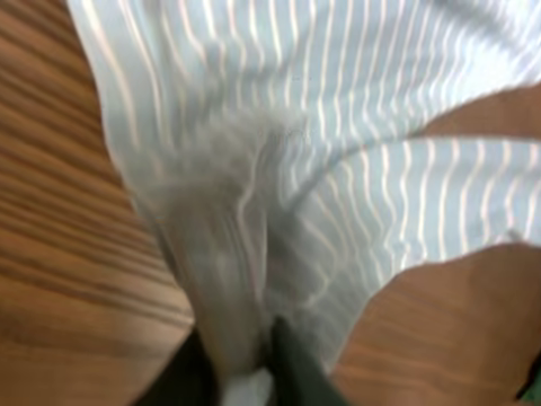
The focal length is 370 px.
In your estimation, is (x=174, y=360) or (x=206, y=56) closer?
(x=174, y=360)

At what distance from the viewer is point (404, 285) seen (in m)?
0.30

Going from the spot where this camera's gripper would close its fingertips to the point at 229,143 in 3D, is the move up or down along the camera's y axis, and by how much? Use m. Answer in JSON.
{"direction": "up", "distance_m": 0.059}

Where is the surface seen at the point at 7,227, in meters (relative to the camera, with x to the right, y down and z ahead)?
(-0.109, 0.010, 0.143)

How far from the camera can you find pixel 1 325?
0.16 meters

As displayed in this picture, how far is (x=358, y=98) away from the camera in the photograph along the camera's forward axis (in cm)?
18.9

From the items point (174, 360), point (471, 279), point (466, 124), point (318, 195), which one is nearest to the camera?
point (174, 360)

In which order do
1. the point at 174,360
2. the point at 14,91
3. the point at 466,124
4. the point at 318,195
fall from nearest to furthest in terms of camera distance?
the point at 174,360, the point at 14,91, the point at 318,195, the point at 466,124

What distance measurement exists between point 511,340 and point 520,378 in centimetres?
15.3

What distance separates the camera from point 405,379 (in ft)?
1.28

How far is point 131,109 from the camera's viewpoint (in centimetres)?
13.1

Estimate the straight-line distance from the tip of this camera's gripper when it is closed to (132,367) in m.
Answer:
0.15

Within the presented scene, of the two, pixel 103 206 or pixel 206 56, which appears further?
pixel 103 206

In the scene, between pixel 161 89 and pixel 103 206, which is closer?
pixel 161 89

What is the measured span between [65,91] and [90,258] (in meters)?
0.08

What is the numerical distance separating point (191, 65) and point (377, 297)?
23.1 centimetres

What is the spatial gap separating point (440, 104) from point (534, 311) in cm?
39.0

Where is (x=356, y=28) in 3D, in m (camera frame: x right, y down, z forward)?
(0.040, -0.081, 0.172)

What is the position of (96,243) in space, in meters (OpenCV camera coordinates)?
(-0.081, 0.019, 0.165)

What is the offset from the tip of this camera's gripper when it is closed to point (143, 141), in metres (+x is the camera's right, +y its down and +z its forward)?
(-0.041, -0.057, 0.042)

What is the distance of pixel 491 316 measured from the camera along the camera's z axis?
417mm

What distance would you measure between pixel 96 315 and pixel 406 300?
24.5 cm

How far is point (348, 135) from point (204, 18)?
9.0cm

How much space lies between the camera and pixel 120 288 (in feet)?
0.59

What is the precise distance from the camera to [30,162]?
13.7 cm

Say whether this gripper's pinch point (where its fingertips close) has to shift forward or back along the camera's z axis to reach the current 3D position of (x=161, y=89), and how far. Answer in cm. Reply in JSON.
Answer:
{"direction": "forward", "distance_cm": 3.9}

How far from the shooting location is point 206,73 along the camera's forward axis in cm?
14.0
